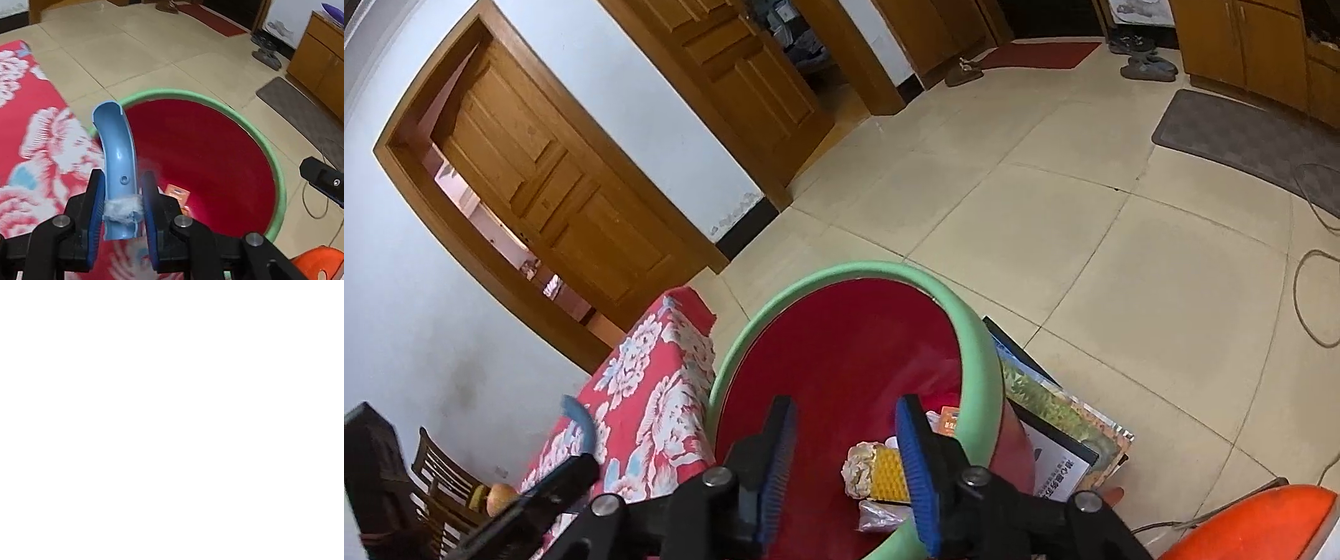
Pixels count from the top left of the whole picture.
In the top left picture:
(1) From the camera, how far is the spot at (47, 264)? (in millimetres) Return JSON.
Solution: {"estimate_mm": 55}
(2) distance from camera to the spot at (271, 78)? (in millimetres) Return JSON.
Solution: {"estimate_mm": 1605}
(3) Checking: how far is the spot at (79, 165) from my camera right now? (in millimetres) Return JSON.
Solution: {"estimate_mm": 194}
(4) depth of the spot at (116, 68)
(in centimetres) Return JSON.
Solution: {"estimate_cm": 121.9}
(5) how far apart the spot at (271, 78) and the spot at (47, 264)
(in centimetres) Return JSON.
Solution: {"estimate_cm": 180.5}
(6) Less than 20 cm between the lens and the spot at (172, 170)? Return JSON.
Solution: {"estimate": false}
